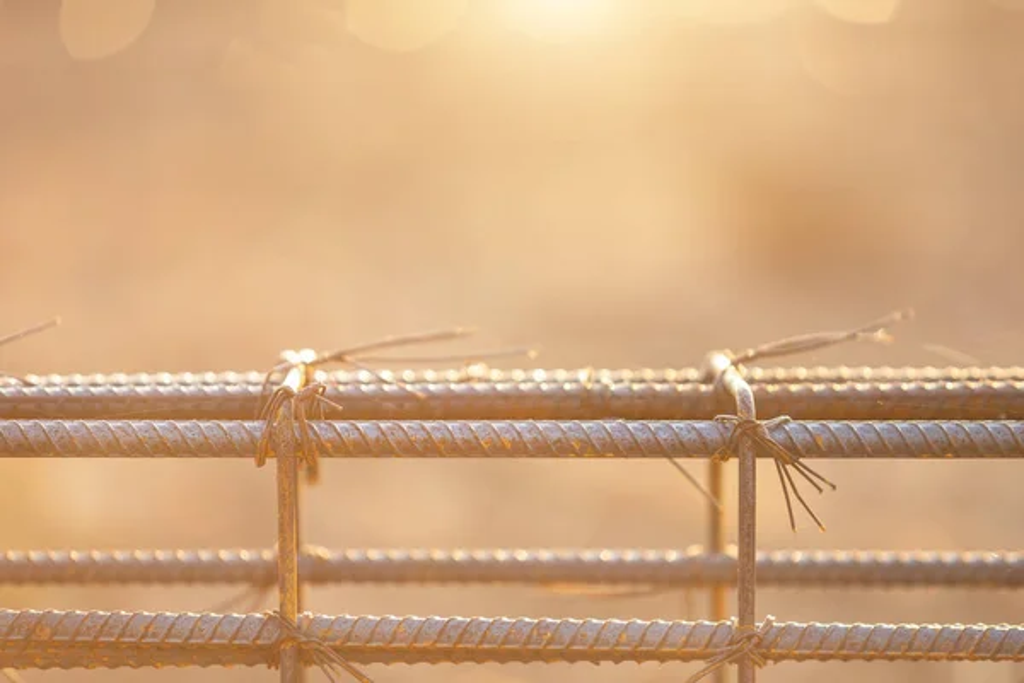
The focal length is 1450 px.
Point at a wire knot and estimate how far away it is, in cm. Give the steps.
Pixel: (777, 456)
Edges: (719, 415), (823, 525)
Apparent size = sqrt((823 - 719)^2 + (525 - 415)^2) = 151 px
Actual size ≈ 5.5 cm
Depth = focal length * actual size / apparent size = 1450 * 5.5 / 151 = 52.8 cm
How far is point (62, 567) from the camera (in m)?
0.72
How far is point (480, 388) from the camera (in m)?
0.59
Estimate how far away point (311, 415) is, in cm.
54.4
